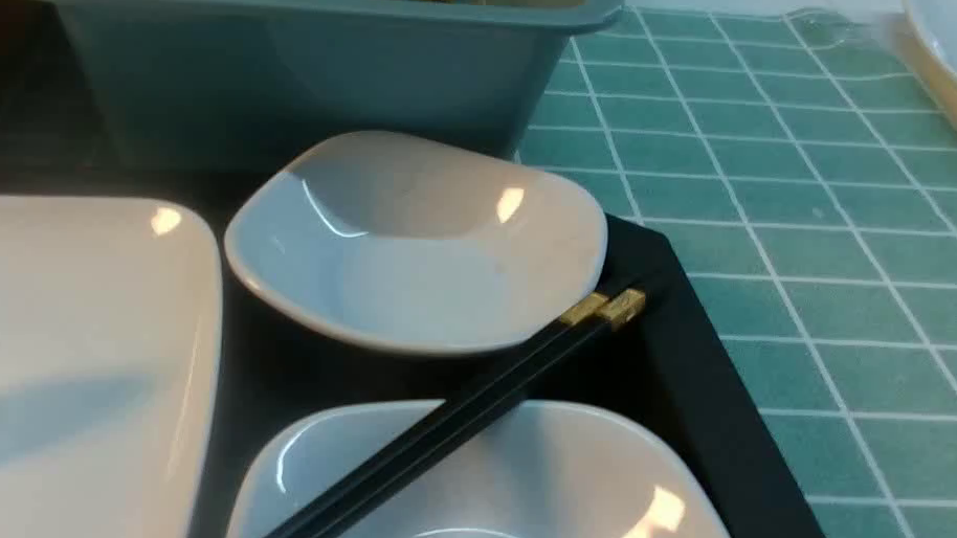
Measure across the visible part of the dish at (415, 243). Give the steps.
Physical size ≈ 12.2 cm
Edge pixels: (246, 203), (584, 294)
Size in pixels = √((584 - 246)² + (294 - 203)²) = 350 px
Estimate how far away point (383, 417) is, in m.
0.266
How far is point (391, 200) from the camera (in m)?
0.375
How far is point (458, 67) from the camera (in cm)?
35.1
